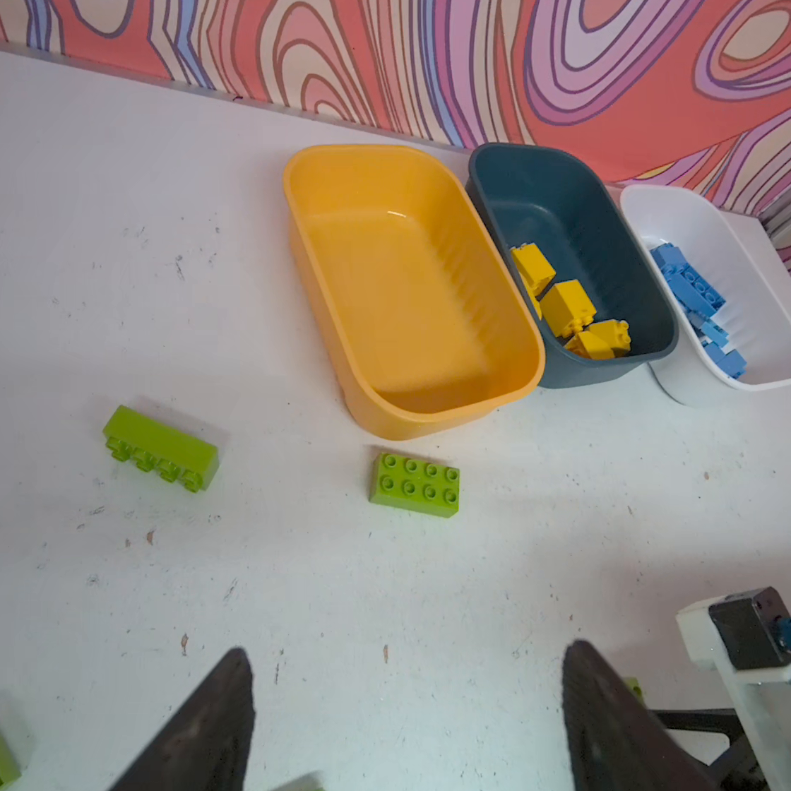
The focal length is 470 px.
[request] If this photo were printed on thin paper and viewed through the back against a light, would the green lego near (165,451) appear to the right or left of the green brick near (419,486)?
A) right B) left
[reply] A) right
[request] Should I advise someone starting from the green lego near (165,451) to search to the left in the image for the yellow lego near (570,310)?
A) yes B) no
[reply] B) no
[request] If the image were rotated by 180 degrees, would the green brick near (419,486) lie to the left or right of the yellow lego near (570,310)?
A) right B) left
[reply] A) right
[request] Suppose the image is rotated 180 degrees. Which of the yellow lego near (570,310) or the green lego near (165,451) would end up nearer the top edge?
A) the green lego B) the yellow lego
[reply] A) the green lego
